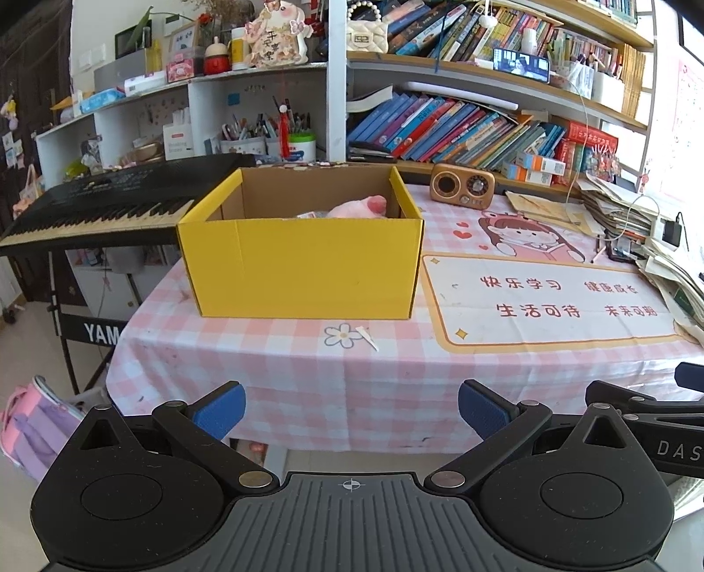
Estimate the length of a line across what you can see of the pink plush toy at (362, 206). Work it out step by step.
Physical size ≈ 6.0 cm
Endpoints: (335, 206), (386, 206)
Size in the image = 386 − 335 = 51 px
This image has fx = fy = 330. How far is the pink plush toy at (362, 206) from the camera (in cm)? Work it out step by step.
Depth = focal length × physical size ÷ size in the image = 330 × 6.0 ÷ 51 = 38.8 cm
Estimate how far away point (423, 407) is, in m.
0.34
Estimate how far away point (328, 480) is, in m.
0.06
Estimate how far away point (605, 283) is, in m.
0.44
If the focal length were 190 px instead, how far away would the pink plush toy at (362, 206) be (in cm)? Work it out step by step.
Depth = focal length × physical size ÷ size in the image = 190 × 6.0 ÷ 51 = 22.4 cm
